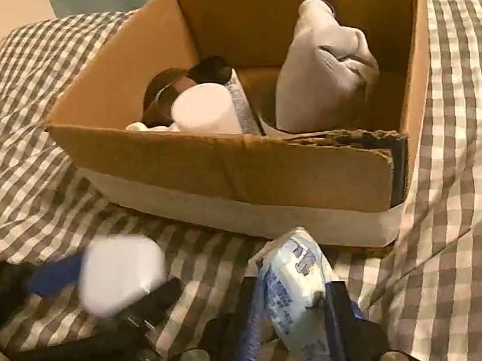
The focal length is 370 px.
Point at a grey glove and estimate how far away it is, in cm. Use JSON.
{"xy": [328, 75], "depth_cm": 20.3}
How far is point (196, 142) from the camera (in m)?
0.152
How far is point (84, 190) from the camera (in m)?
0.277
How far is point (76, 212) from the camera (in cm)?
26.2
